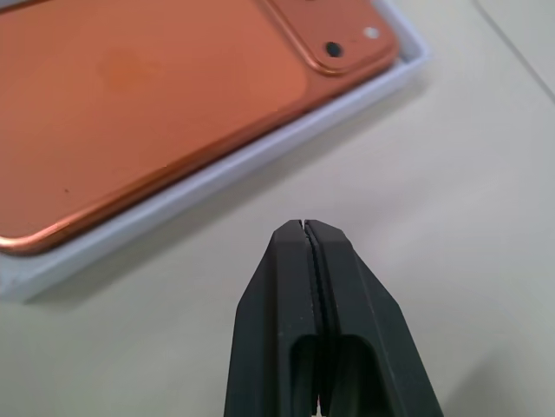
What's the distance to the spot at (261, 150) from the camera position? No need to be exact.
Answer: about 0.13 meters
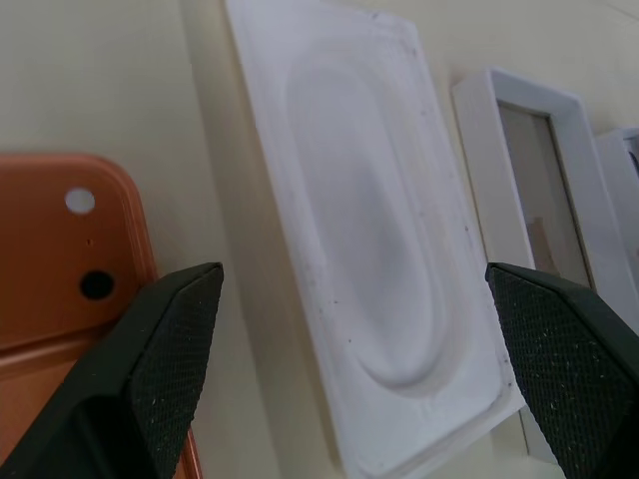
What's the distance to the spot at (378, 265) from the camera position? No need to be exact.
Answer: about 0.15 meters
